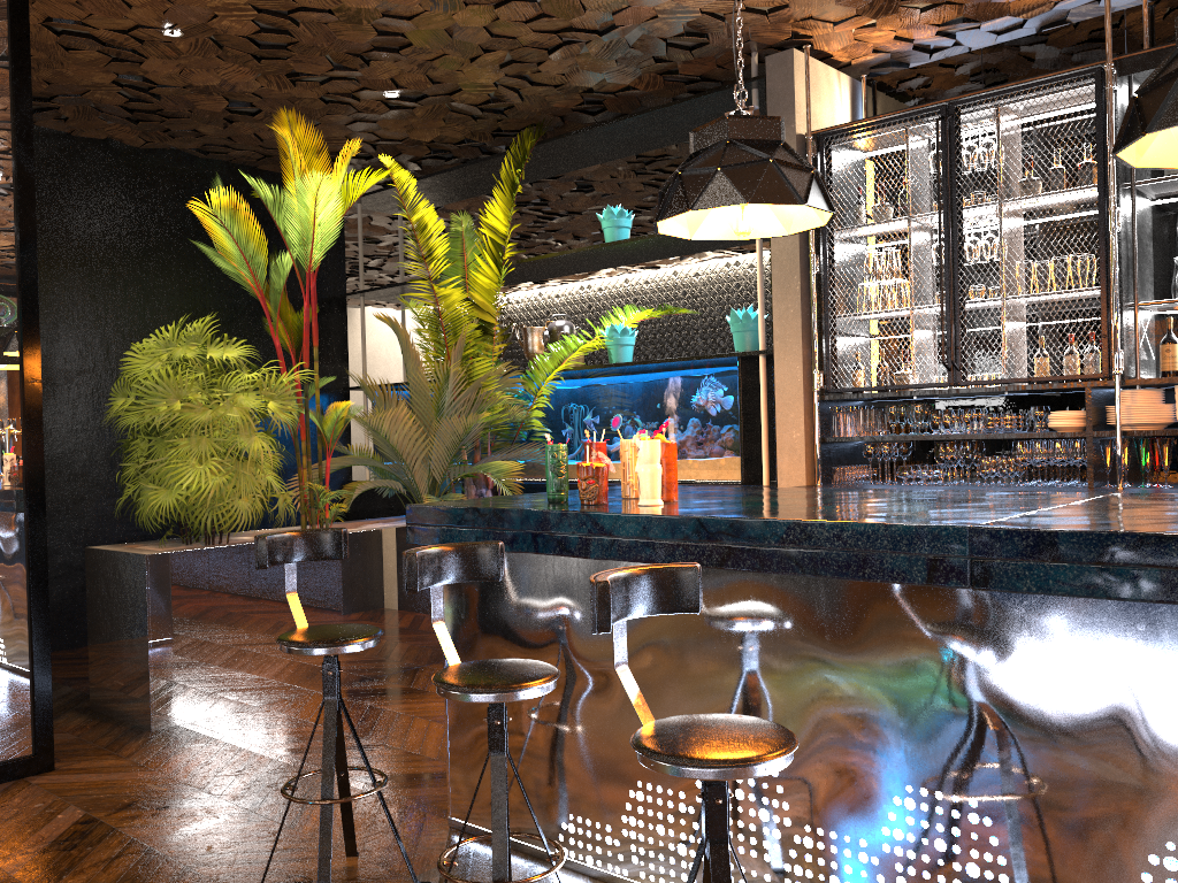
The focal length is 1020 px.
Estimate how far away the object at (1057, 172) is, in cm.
520.9
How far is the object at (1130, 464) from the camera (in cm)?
508.1
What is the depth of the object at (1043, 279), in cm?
531.6
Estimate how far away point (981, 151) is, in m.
5.49
